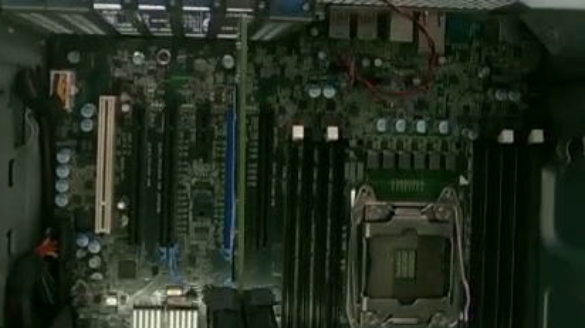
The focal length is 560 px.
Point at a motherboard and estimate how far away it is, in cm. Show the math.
Location: (296, 165)
Endpoints: (55, 191), (471, 175)
Size in pixels = √((471 - 55)² + (191 - 175)²) = 416 px
Physical size ≈ 27.3 cm
Distance from the camera = focal length × physical size / size in pixels = 560 × 27.3 / 416 = 36.8 cm
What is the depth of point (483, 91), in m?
0.37
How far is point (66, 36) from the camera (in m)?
0.36
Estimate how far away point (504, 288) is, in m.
0.37
